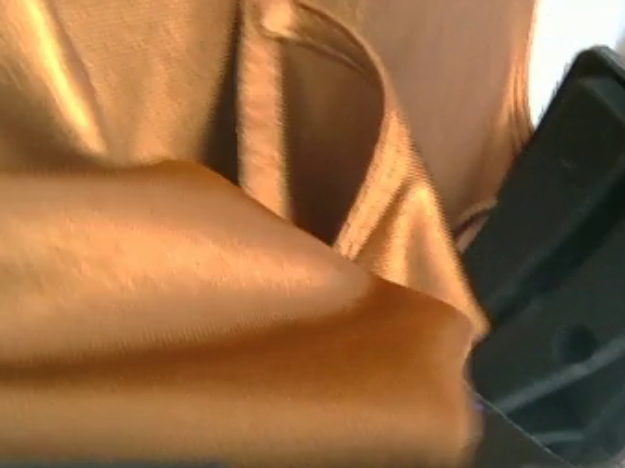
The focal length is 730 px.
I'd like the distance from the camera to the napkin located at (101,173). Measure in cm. 10.0
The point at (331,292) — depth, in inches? 3.8
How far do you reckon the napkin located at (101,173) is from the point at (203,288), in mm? 22
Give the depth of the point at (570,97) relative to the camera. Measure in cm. 15.2
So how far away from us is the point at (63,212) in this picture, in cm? 9.0
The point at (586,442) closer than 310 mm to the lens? yes
